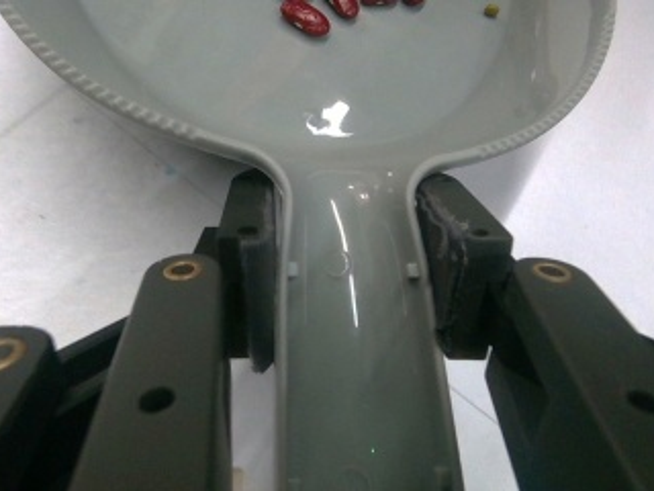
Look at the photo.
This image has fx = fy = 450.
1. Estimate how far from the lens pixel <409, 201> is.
9.5 centimetres
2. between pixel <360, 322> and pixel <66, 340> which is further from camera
pixel <66, 340>
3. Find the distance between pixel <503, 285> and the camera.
8.0 centimetres
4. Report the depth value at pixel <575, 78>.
11.8 centimetres
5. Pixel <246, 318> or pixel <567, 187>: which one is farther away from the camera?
pixel <567, 187>
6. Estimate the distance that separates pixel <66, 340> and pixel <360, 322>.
7.8 centimetres
